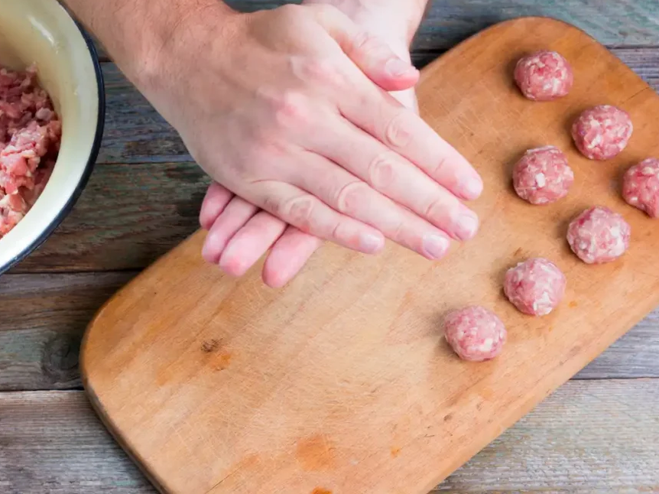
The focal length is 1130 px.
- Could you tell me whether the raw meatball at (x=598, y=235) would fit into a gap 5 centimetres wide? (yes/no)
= Yes.
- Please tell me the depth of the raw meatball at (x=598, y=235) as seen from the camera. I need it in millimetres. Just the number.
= 638
